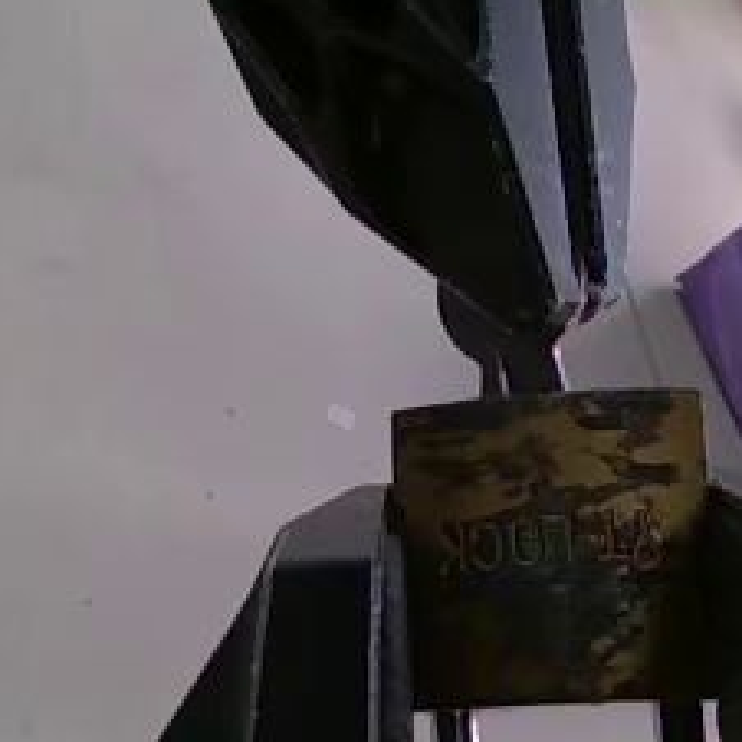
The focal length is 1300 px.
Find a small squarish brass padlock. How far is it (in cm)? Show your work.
Location: (553, 543)
Opposite edges: (546, 395), (557, 704)
Apparent span = sqrt((557 - 546)**2 + (704 - 395)**2) = 309 px
Actual span ~ 2.3 cm
Distance from the camera = focal length * actual span / apparent span = 1300 * 2.3 / 309 = 9.7 cm
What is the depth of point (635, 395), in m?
0.10
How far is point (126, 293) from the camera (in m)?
0.23
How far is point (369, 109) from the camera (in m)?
0.10
